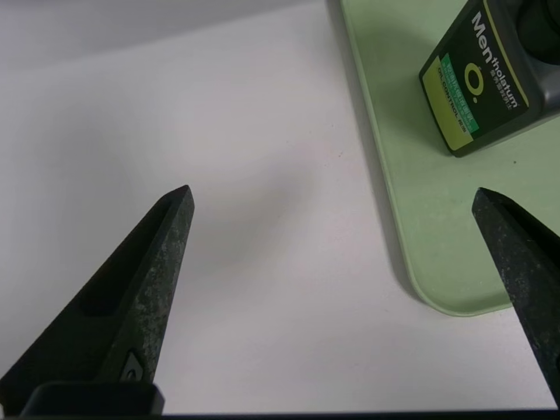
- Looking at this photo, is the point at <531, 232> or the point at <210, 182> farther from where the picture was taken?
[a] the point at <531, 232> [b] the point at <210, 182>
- b
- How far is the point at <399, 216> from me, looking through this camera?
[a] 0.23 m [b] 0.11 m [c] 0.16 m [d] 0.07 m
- a
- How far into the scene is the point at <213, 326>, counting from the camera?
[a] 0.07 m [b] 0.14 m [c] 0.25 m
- c
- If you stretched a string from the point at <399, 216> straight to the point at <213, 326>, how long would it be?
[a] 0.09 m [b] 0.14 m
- b
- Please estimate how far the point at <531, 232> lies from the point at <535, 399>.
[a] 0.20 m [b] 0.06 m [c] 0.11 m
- a
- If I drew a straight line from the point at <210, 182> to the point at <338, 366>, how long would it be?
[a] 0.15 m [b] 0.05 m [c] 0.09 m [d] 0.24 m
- a
